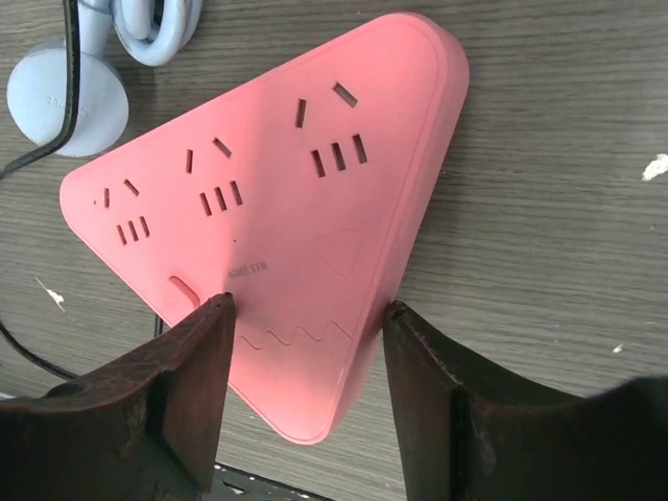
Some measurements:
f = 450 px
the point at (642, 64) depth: 12 cm.
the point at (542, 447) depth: 5 cm.
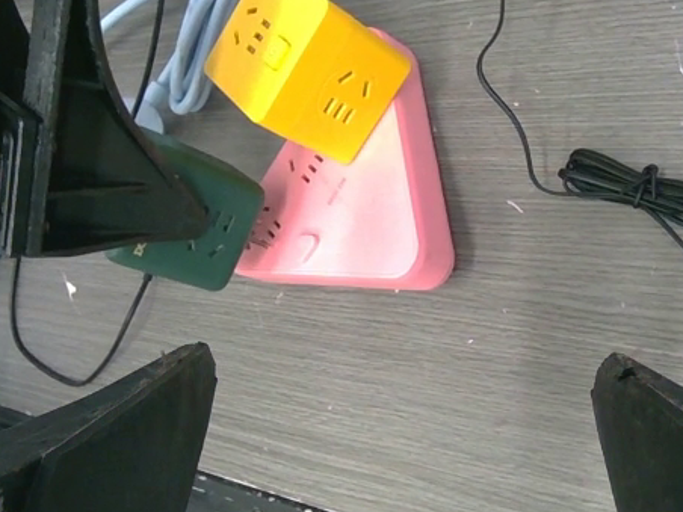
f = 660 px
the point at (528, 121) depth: 31 cm.
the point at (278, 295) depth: 39 cm.
